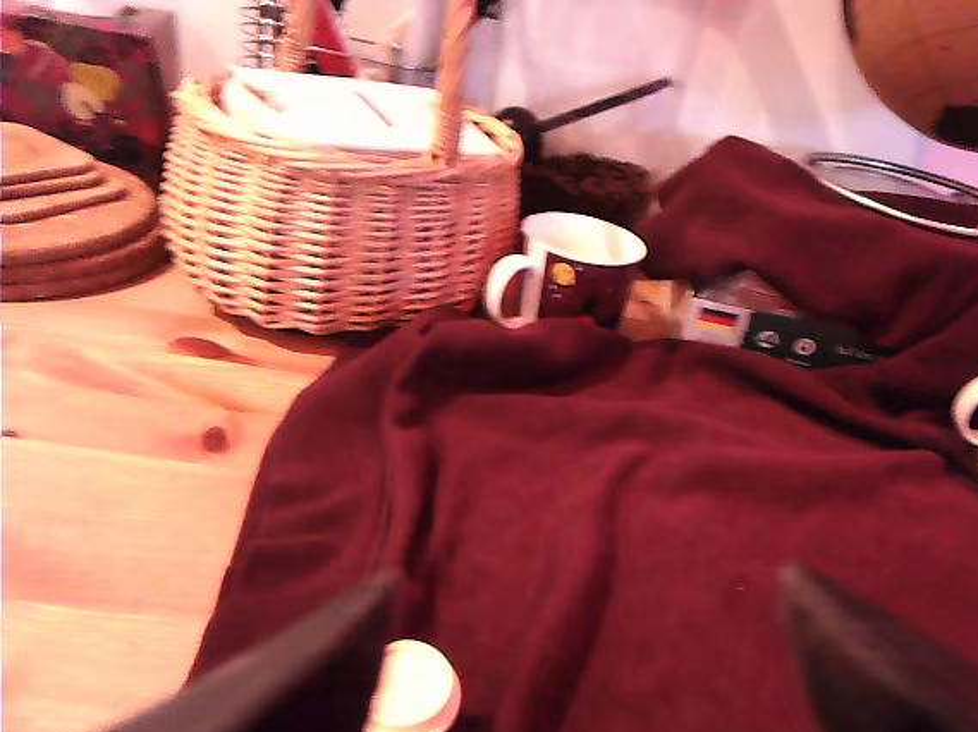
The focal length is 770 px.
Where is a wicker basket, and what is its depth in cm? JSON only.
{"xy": [315, 239], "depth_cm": 43.8}
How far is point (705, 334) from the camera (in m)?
0.550
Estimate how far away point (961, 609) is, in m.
0.392
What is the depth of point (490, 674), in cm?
30.3
